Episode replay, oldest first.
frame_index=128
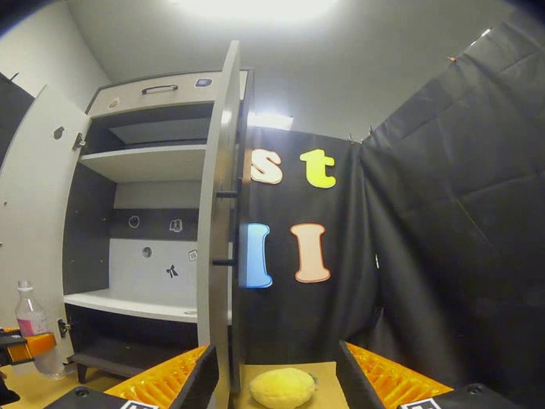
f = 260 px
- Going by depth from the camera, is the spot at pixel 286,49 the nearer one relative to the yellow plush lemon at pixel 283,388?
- No.
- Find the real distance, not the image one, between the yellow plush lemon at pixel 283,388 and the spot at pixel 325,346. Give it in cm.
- The segment joining the yellow plush lemon at pixel 283,388 and the spot at pixel 325,346 has a length of 55.0 cm.
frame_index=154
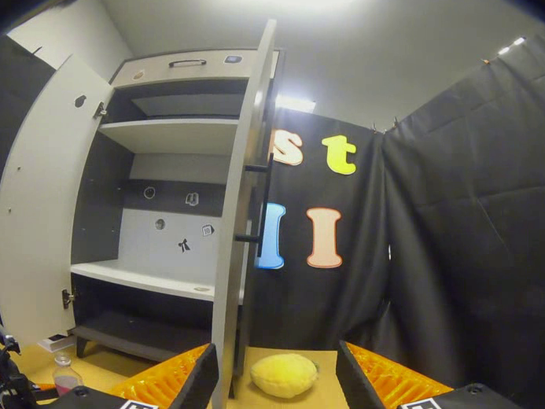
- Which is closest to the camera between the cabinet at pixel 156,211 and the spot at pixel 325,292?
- Out of the cabinet at pixel 156,211 and the spot at pixel 325,292, closest to the camera is the cabinet at pixel 156,211.
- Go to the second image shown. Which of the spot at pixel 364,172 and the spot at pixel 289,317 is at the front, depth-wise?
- Between the spot at pixel 364,172 and the spot at pixel 289,317, the one closer to the camera is the spot at pixel 289,317.
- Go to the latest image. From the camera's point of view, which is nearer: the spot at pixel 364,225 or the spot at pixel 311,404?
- When the spot at pixel 364,225 and the spot at pixel 311,404 are compared by distance to the camera, the closer is the spot at pixel 311,404.
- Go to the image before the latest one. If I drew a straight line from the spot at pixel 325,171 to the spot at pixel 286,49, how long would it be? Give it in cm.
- The spot at pixel 325,171 and the spot at pixel 286,49 are 142.1 cm apart.
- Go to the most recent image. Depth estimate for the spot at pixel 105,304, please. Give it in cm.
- The distance from the camera to the spot at pixel 105,304 is 69.1 cm.
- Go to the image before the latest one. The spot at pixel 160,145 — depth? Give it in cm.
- Looking through the camera, the spot at pixel 160,145 is about 91.1 cm away.
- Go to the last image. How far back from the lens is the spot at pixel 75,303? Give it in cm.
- In camera coordinates, the spot at pixel 75,303 has a depth of 52.6 cm.
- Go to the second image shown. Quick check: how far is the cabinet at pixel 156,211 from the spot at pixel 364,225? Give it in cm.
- The 3D distance between the cabinet at pixel 156,211 and the spot at pixel 364,225 comes to 94.4 cm.
